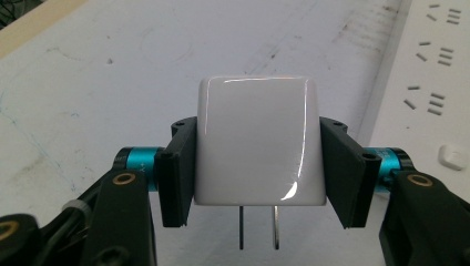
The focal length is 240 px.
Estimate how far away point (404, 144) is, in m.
0.14
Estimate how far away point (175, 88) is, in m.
0.21
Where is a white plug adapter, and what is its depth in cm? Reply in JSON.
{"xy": [259, 163], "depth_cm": 7.6}
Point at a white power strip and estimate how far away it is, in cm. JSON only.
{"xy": [417, 119], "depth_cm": 14.6}
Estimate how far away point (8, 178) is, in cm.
18.1
